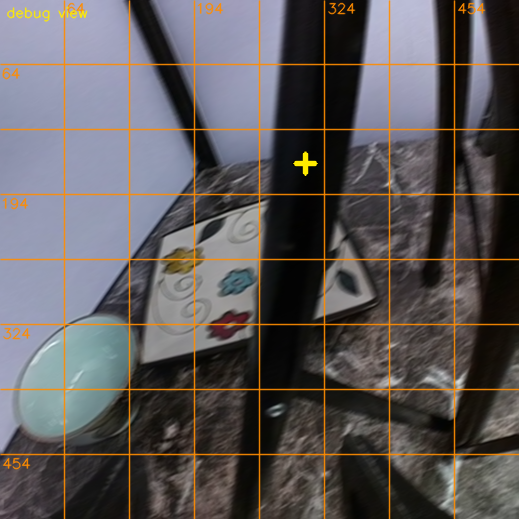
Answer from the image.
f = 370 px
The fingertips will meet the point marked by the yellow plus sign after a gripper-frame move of 1 cm right, 8 cm up and 1 cm back.
